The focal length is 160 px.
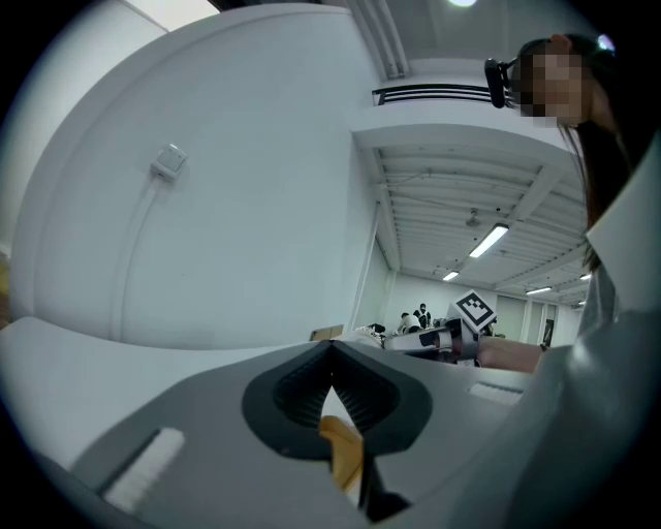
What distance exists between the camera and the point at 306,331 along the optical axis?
1.047 m

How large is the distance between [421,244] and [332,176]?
3149 millimetres

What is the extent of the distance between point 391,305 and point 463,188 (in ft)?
12.688

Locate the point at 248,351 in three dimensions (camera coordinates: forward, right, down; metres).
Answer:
(0.475, -0.288, 0.317)

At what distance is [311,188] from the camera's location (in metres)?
0.861

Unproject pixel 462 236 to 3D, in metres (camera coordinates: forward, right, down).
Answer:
(2.426, 2.533, -0.514)

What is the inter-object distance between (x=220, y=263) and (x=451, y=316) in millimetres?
661

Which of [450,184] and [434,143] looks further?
[450,184]

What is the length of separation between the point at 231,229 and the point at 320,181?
25.39 inches

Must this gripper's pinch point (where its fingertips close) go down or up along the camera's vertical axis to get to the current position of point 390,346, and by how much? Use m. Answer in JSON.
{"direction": "down", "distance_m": 0.080}

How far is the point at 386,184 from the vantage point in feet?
5.482

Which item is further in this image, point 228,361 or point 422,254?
point 422,254

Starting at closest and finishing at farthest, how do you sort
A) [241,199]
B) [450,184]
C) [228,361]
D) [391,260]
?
[228,361]
[241,199]
[450,184]
[391,260]

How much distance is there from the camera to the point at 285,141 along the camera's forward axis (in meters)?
0.619

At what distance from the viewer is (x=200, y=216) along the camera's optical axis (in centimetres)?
40.5

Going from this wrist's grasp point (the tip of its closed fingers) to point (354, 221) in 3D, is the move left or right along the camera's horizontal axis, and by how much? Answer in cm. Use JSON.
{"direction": "right", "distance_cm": 24.3}

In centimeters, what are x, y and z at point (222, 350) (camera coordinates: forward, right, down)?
(41.2, -35.0, 28.8)

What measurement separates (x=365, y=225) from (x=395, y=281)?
11.872 feet

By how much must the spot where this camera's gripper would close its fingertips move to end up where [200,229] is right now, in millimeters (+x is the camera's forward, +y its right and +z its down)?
(304, -422, -160)

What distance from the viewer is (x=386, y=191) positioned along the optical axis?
79.02 inches

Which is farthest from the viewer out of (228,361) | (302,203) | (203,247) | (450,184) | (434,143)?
(450,184)

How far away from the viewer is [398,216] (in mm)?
2649

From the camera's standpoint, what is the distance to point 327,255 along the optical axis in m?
1.146

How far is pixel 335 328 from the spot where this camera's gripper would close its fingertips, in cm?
143.1

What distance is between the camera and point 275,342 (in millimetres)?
787

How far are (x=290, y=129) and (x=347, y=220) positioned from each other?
0.863 m

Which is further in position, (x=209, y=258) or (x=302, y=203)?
(x=302, y=203)
